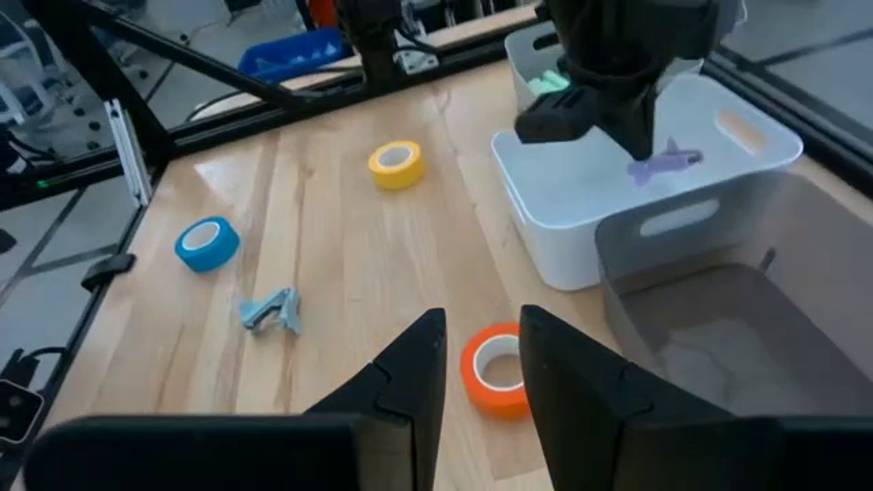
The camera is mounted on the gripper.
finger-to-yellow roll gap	42.3 cm
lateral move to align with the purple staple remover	right by 21.1 cm
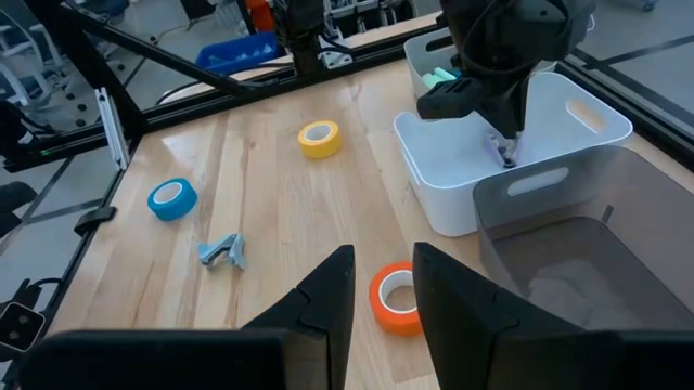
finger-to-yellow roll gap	42.6 cm
